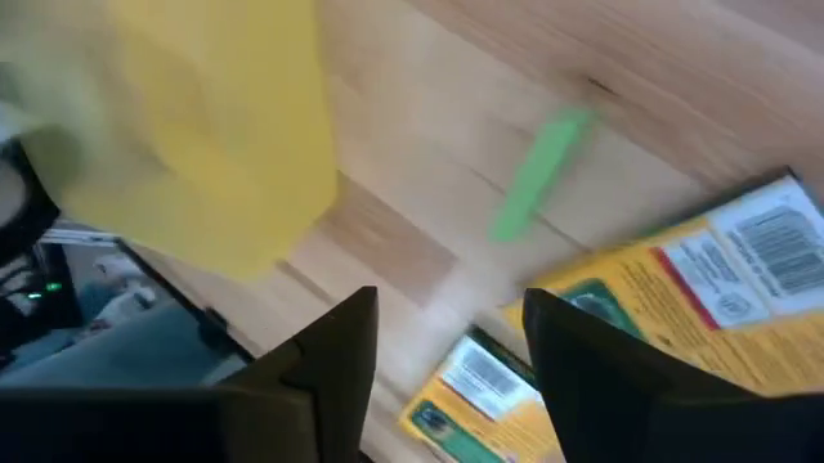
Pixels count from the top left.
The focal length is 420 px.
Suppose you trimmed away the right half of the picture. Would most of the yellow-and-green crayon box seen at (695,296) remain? no
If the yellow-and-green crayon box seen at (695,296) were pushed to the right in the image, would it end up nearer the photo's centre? no
